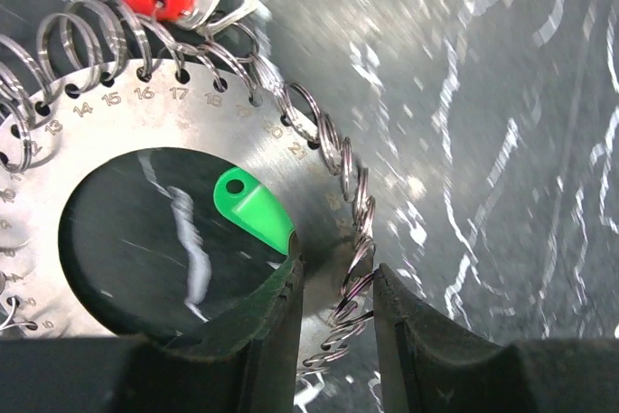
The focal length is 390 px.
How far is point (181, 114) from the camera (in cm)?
13.0
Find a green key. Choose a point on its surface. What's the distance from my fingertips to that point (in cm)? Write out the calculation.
Where the fingertips would meet: pixel (337, 267), depth ≈ 14.9 cm
Green key: pixel (255, 211), depth ≈ 14.7 cm
Forward = object depth - fingertip depth = 14.7 - 14.9 = -0.2 cm
Right of the fingertips ≈ -3.1 cm
Down from the fingertips ≈ -2.1 cm
Distance = √(forward² + right² + down²) = √((-0.2)² + (-3.1)² + (-2.1)²) = 3.7 cm
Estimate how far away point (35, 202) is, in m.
0.13
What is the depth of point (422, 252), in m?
0.17
